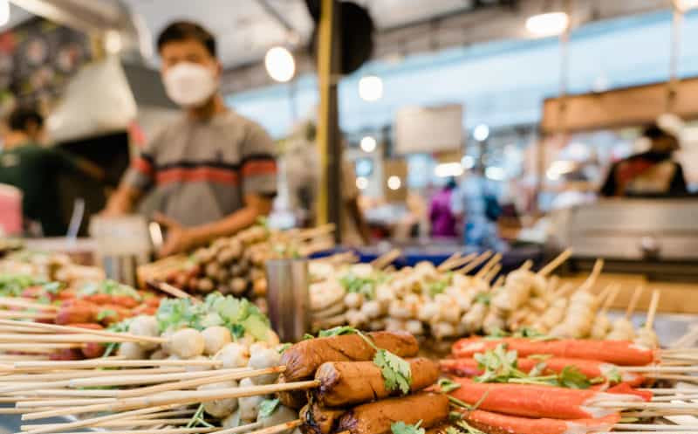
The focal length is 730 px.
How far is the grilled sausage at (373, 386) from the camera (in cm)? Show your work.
Opposite edges: (314, 380), (439, 375)
Real size ≈ 13.5 cm
Size in pixels = √((439 − 314)² + (380 − 375)²) = 125 px
Depth = focal length × real size ÷ size in pixels = 730 × 13.5 ÷ 125 = 78.8 cm
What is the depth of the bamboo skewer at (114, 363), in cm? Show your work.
Opposite edges: (11, 365), (218, 361)
Real size ≈ 22.7 cm
Size in pixels = √((218 − 11)² + (365 − 361)²) = 207 px
Depth = focal length × real size ÷ size in pixels = 730 × 22.7 ÷ 207 = 80.1 cm
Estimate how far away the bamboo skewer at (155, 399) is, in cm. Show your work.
Opposite edges: (31, 414), (310, 387)
Real size ≈ 29.2 cm
Size in pixels = √((310 − 31)² + (414 − 387)²) = 280 px
Depth = focal length × real size ÷ size in pixels = 730 × 29.2 ÷ 280 = 76.1 cm
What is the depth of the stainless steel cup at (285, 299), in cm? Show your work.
Opposite edges: (286, 257), (290, 342)
Real size ≈ 12.3 cm
Size in pixels = √((290 − 286)² + (342 − 257)²) = 85 px
Depth = focal length × real size ÷ size in pixels = 730 × 12.3 ÷ 85 = 105.6 cm
